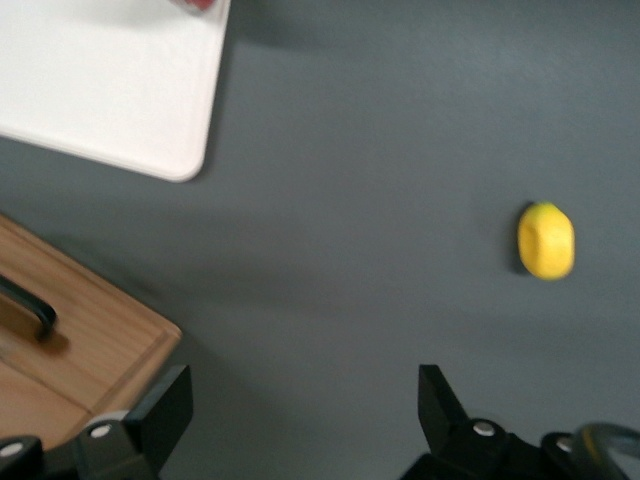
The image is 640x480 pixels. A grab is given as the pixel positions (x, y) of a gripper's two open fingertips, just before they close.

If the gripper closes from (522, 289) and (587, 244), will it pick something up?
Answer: No

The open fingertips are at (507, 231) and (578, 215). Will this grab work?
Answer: Yes

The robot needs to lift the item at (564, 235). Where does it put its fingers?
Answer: [[508, 267], [577, 225]]

